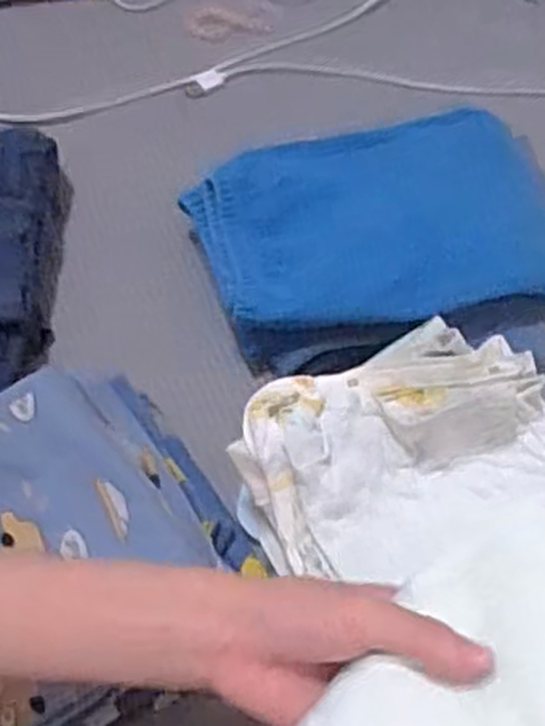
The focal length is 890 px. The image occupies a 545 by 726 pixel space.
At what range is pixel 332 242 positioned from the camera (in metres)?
0.606

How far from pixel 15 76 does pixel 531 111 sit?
43.2 cm

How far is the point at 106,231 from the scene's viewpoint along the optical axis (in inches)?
28.33

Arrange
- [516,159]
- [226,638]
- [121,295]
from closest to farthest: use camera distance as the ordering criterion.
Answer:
[226,638]
[516,159]
[121,295]

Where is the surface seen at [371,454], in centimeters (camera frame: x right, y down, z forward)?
(5.8, 5.3, 51.1)

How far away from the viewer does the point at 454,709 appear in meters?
0.337

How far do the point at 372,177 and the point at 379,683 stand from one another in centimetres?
39.5

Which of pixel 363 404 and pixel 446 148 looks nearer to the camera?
pixel 363 404

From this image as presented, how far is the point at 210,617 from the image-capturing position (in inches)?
14.33

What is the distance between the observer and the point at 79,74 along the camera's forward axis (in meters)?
0.749

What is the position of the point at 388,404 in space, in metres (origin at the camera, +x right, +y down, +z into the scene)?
(0.070, 0.025, 0.527)

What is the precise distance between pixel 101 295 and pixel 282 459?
274 millimetres

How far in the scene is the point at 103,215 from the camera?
72.2 centimetres

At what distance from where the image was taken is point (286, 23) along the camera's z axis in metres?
0.793

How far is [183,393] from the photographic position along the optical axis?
725 mm

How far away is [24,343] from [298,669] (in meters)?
0.303

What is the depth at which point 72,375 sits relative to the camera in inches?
21.21

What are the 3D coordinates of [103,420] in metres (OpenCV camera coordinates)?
(-0.097, 0.034, 0.530)

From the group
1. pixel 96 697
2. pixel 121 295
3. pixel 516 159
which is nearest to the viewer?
pixel 96 697

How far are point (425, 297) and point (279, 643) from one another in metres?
0.276

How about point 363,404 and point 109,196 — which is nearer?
point 363,404

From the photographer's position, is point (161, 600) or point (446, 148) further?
point (446, 148)

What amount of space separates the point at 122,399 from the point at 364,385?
0.145 metres
